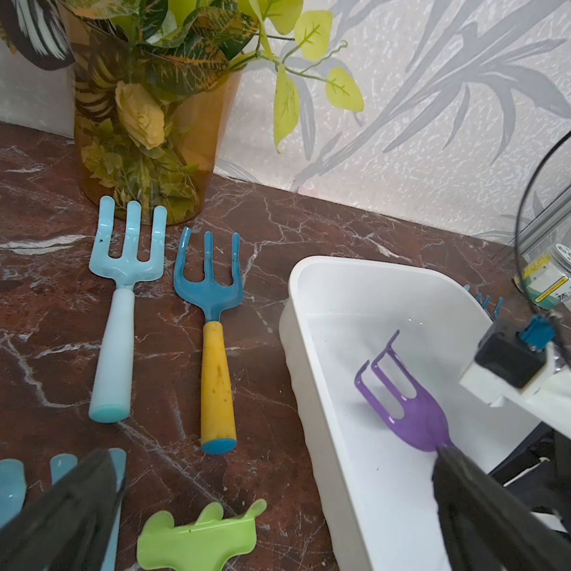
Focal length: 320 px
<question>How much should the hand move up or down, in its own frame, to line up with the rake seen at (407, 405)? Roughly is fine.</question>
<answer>Move 159 mm down.</answer>
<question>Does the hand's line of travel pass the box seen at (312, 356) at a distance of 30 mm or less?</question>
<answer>no</answer>
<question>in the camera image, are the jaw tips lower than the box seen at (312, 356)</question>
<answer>Yes.</answer>
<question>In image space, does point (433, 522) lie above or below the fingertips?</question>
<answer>In the image, point (433, 522) is below the fingertips.</answer>
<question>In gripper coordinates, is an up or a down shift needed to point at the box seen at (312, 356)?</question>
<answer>It's down in the gripper's frame.</answer>
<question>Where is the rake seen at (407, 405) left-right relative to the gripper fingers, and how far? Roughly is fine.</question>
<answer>Probably 134 mm right.</answer>
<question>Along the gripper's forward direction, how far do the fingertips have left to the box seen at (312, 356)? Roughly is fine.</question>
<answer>Estimated 127 mm.</answer>
